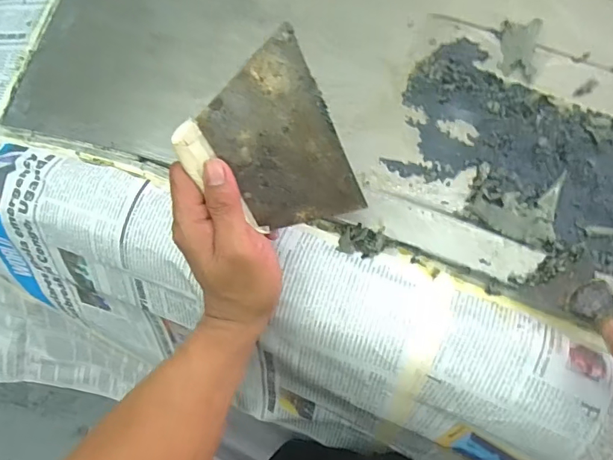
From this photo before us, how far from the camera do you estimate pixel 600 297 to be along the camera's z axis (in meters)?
0.33

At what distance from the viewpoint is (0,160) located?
489 mm

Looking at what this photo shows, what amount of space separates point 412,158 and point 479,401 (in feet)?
0.65

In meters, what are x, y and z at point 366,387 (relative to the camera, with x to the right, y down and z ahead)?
(0.051, 0.133, 0.402)

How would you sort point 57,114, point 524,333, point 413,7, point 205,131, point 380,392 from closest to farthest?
1. point 205,131
2. point 524,333
3. point 380,392
4. point 413,7
5. point 57,114

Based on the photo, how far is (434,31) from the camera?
425 mm

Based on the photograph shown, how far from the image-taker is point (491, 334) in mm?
357

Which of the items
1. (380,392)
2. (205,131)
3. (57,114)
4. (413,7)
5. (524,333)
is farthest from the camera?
(57,114)

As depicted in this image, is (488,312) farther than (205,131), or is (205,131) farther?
(488,312)

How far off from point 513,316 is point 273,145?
8.79 inches

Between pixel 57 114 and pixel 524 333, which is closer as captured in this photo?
pixel 524 333

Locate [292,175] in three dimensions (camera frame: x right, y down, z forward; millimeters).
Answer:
(-10, -39, 340)

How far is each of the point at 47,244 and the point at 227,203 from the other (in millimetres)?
268

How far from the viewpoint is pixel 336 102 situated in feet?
1.40

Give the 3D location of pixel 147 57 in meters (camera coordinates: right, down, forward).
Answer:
(-0.158, -0.172, 0.474)

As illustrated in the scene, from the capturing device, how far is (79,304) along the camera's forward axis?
21.54 inches

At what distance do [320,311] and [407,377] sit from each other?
8.5 centimetres

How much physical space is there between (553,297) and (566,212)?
73mm

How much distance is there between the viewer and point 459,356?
35.8cm

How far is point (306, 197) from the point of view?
0.35m

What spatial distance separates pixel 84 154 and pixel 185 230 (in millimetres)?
216

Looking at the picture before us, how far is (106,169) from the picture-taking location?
45.1cm

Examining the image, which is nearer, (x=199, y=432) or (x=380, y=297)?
(x=199, y=432)
